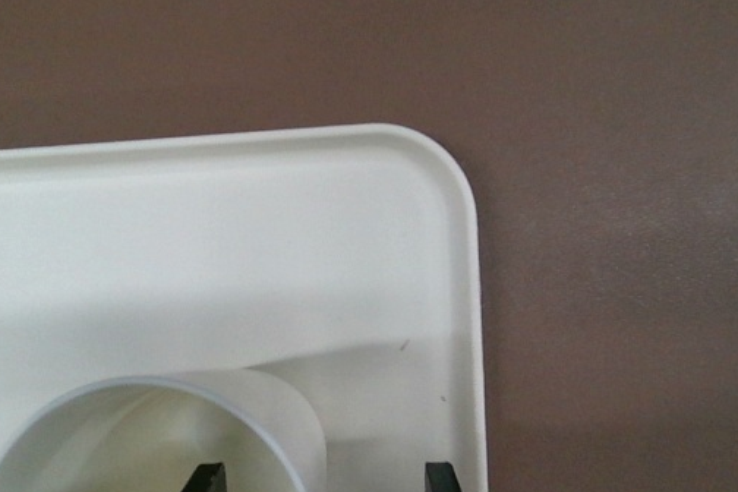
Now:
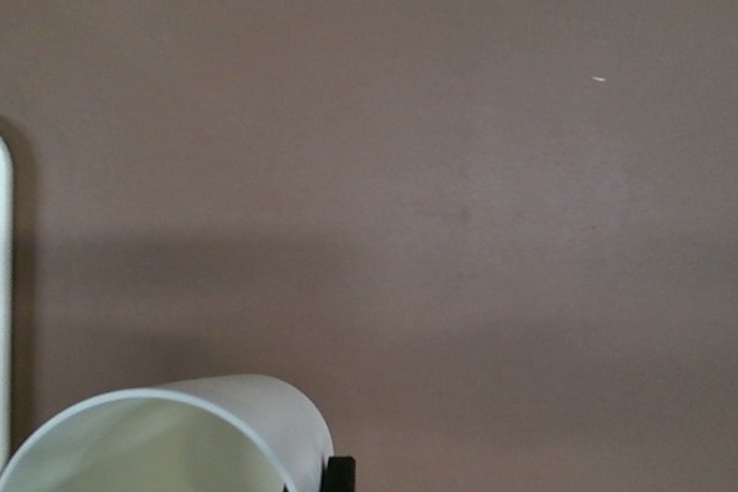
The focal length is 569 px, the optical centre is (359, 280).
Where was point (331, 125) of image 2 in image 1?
out of view
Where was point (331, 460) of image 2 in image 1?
on the gripper
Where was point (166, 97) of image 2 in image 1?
[691, 76]
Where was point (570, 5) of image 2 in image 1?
out of view
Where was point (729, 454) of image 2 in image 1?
out of view
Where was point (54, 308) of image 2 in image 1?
[537, 432]
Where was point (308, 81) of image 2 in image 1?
out of view
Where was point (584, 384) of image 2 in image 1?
out of view
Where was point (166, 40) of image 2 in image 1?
out of view
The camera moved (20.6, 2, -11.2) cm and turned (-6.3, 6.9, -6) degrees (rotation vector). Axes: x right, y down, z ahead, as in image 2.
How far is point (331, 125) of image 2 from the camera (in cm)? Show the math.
In image 1: out of view, so can't triangulate
Depth by eye ≈ 31.5 cm
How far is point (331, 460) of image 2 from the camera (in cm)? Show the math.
In image 1: it moves with the camera, so can't triangulate
Depth by eye ≈ 15.9 cm
